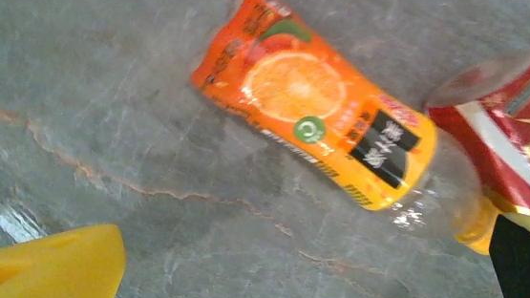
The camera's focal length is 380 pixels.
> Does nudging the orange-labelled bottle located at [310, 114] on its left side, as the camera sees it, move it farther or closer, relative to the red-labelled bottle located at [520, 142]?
Closer
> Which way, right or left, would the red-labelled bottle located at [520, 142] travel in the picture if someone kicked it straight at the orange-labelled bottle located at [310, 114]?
Left
